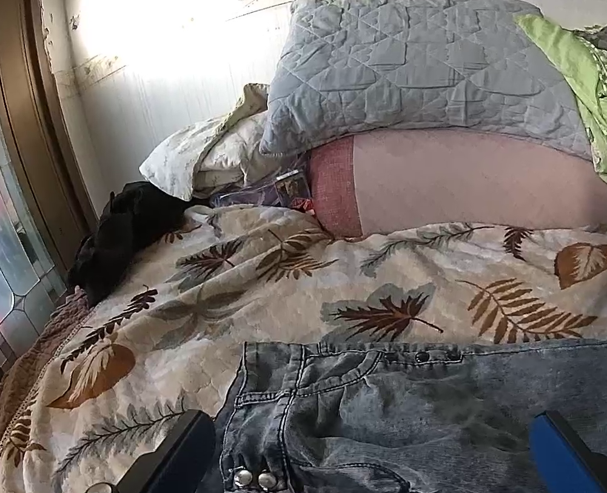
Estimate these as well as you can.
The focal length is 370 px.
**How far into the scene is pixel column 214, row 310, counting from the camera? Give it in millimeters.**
515

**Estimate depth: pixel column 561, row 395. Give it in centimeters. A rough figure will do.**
27

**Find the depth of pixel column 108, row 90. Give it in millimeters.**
1017

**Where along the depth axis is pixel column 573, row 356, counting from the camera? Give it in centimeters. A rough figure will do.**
29

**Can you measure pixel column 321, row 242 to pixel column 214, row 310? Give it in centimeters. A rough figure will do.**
24

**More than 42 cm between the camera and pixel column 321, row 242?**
yes

